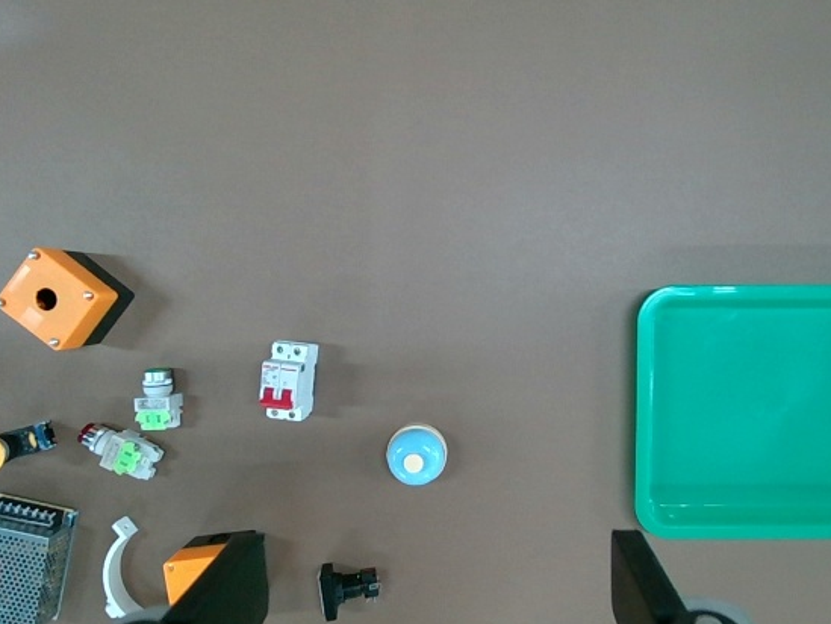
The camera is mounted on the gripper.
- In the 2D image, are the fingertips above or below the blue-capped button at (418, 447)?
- Below
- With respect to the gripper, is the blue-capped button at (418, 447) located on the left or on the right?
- Left
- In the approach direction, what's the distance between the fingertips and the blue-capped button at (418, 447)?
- 42.4cm
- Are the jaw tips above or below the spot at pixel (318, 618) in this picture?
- Above
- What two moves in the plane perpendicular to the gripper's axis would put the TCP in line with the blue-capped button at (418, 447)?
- 4.5cm left; 11.0cm down
